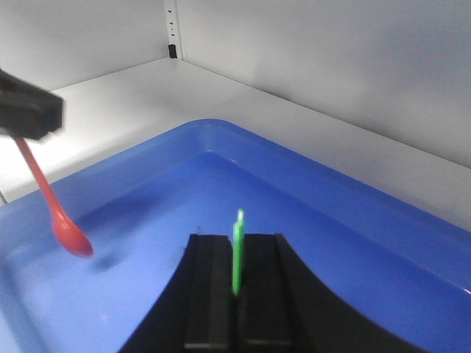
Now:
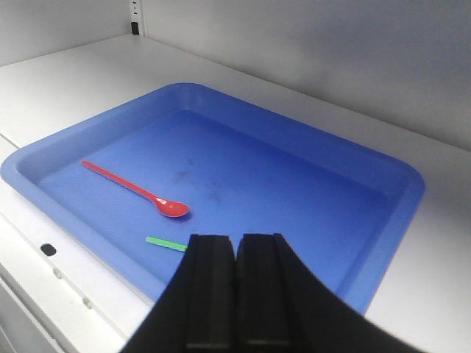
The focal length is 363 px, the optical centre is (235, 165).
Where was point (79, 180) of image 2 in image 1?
[58, 253]
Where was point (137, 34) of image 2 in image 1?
[175, 57]
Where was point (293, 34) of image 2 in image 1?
[349, 53]
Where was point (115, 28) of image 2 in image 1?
[150, 52]
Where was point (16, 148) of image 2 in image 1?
[3, 203]
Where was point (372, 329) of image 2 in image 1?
on the gripper
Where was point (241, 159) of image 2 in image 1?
[269, 226]
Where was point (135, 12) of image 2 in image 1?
[173, 34]
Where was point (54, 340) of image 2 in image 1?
out of view
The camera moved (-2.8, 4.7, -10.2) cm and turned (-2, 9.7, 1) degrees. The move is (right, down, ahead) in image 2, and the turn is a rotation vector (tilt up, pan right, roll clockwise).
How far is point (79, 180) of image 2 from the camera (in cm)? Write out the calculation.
Same point in image 1: (58, 253)
Lens distortion: small
With the camera's turn undone = (58, 253) rotated by (2, -9.7, -1) degrees = (-22, 252)
Shift in x = -22 − 79 = -101 px
Pixels from centre = -22 − 235 = -257 px
Depth = (focal length × move right − pixels from centre × move ahead) / shift = (363 × (-2.8) − (-257) × (-10.2)) / (-101) = (-1016.4 − 2621.4) / (-101) = -3637.8 / (-101) = 36.0 cm
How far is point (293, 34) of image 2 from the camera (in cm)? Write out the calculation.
Same point in image 1: (349, 53)
Lens distortion: small
With the camera's turn undone = (349, 53) rotated by (2, -9.7, -1) degrees = (283, 42)
Shift in x = 283 − 293 = -10 px
Pixels from centre = 283 − 235 = 48 px
Depth = (focal length × move right − pixels from centre × move ahead) / shift = (363 × (-2.8) − 48 × (-10.2)) / (-10) = (-1016.4 − (-489.6)) / (-10) = -526.8 / (-10) = 52.7 cm
